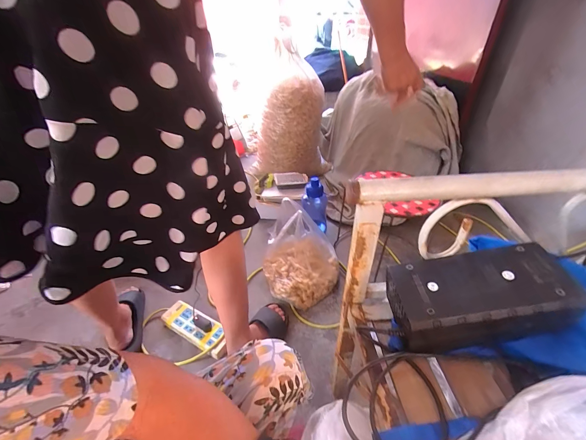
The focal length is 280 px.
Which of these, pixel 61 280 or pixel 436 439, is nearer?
pixel 436 439

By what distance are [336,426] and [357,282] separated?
0.194 meters

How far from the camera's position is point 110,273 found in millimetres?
436

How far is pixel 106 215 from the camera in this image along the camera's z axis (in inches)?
14.20

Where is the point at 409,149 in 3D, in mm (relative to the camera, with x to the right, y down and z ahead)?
(479, -293, 1150)

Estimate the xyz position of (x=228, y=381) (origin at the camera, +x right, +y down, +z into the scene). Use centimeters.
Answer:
(-6.9, 17.3, 29.8)

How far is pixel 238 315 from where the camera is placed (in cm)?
64.7

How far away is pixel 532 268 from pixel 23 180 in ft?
2.151

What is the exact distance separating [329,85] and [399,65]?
2333mm

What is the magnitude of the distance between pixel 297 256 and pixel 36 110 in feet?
2.657

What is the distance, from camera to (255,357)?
0.311 meters

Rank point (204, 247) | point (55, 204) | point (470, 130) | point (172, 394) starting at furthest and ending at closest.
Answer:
1. point (470, 130)
2. point (204, 247)
3. point (55, 204)
4. point (172, 394)

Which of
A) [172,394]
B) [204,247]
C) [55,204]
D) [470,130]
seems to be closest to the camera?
[172,394]

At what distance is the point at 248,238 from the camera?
129.8cm

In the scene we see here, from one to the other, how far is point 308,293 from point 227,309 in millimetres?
330

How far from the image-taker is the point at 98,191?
33.5 cm

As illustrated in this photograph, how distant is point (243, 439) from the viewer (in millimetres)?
237

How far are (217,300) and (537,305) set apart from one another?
22.03 inches

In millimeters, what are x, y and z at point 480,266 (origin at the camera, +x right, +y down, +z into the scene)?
(264, 65, 391)

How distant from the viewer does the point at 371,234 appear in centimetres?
39.0

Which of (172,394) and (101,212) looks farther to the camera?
(101,212)

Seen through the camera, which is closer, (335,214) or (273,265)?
(273,265)

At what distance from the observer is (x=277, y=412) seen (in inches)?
11.45
